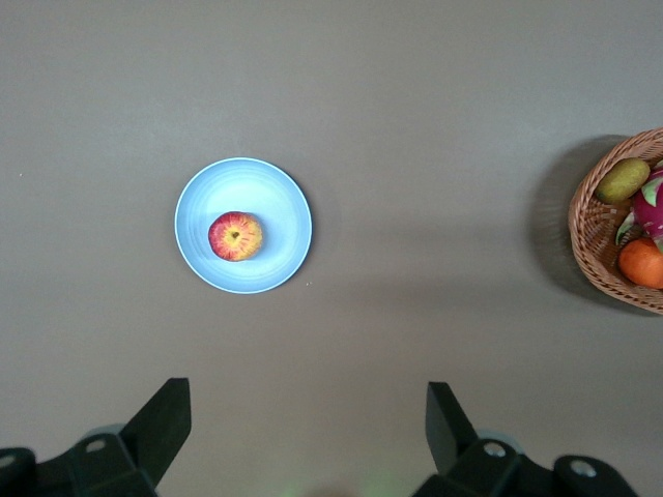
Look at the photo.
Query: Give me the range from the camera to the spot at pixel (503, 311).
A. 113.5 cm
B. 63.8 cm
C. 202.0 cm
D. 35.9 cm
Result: B.
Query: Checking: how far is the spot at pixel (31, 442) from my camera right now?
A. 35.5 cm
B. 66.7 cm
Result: B.
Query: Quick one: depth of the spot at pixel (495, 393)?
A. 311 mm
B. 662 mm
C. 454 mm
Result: B.
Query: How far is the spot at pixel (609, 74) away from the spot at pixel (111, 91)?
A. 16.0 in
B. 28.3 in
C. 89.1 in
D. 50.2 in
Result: B.
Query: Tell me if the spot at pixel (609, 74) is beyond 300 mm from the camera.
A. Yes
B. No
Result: A.
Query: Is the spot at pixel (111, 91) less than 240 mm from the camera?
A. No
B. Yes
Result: A.
